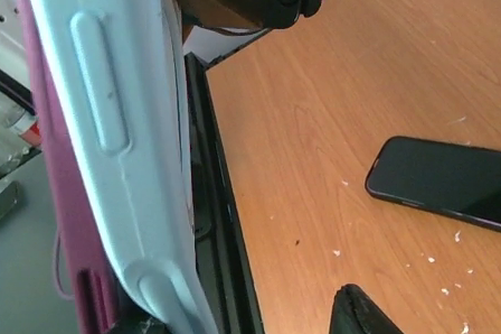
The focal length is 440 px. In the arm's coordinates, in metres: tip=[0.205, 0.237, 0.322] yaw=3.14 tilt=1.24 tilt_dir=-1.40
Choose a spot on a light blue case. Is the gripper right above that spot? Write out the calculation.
Light blue case: pixel (105, 12)
Spot straight below the gripper: (260, 299)
Offset right in the picture ≈ 0.014 m, after correcting for the viewing angle (in raw pixels, the point is left of the landing spot)
Offset up in the picture ≈ 0.007 m
Picture right, in the arm's axes = (cos(yaw), sin(yaw)) = (cos(3.14), sin(3.14)) = (-1.000, 0.002)
Picture up, in the arm's axes = (-sin(yaw), cos(yaw)) = (-0.002, -1.000)
Move = offset right × picture right + offset up × picture up = 0.014 × (-1.000, 0.002) + 0.007 × (-0.002, -1.000) = (-0.014, -0.007) m
Goal = tip + move = (0.205, 0.237) + (-0.014, -0.007) = (0.191, 0.230) m
Distance to move = √((-0.014)² + (-0.007)²) = 0.016 m
Lined up (within 0.02 m)? 0.016 < 0.02, so yes
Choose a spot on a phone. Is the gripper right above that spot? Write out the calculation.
Phone: pixel (473, 185)
Spot straight below the gripper: (260, 299)
Offset right in the picture ≈ 0.070 m
Offset up in the picture ≈ 0.199 m
Picture right, in the arm's axes = (cos(yaw), sin(yaw)) = (cos(3.14), sin(3.14)) = (-1.000, 0.002)
Picture up, in the arm's axes = (-sin(yaw), cos(yaw)) = (-0.002, -1.000)
Move = offset right × picture right + offset up × picture up = 0.070 × (-1.000, 0.002) + 0.199 × (-0.002, -1.000) = (-0.070, -0.199) m
Goal = tip + move = (0.205, 0.237) + (-0.070, -0.199) = (0.135, 0.038) m
Distance to move = √((-0.070)² + (-0.199)²) = 0.211 m
Lined up (within 0.02 m)? 0.211 ≥ 0.02, so no
